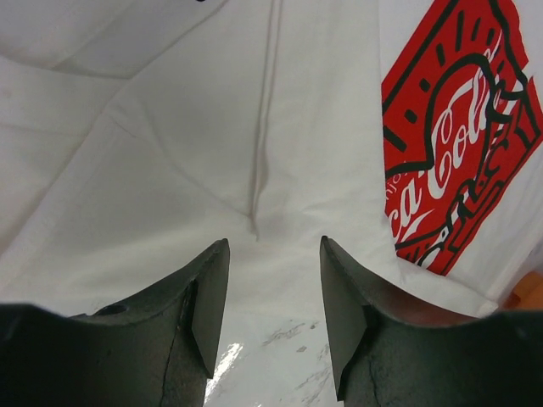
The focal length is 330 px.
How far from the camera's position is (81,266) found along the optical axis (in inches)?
6.09

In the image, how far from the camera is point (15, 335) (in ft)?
0.109

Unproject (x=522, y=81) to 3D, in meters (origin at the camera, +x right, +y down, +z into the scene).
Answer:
(0.216, -0.108, 0.289)

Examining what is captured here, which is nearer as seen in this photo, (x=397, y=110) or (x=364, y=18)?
(x=364, y=18)

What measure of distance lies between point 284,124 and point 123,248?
10.4 cm

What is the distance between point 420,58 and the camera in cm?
21.2

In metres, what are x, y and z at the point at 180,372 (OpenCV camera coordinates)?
(-0.022, 0.039, 0.076)

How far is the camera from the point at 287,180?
198 millimetres

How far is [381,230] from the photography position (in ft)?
0.892

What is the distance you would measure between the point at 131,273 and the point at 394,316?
144mm

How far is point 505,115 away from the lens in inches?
11.63

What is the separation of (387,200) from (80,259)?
20.7 cm

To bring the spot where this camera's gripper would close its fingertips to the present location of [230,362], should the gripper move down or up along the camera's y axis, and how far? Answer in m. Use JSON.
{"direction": "down", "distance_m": 0.097}

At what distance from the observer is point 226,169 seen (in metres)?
0.174

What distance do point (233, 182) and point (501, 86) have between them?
0.248m

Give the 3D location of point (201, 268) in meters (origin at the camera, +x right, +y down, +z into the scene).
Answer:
(-0.024, 0.020, 0.106)

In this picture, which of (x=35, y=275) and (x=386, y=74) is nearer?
(x=35, y=275)

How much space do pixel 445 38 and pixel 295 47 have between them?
0.118 m

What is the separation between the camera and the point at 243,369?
25.5 centimetres

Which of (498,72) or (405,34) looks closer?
(405,34)

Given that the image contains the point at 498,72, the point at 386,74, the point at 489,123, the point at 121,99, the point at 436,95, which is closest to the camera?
the point at 121,99

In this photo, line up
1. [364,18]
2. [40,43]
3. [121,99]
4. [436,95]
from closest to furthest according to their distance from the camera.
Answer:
[40,43] < [121,99] < [364,18] < [436,95]

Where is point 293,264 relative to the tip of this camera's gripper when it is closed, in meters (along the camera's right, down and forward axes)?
(0.013, 0.023, 0.083)

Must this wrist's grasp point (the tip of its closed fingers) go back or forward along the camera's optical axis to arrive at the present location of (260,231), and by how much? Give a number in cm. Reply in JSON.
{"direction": "forward", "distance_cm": 5.4}

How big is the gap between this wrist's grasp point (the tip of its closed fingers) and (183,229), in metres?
0.054

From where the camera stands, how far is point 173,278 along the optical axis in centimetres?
9.7

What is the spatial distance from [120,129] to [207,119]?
0.039m
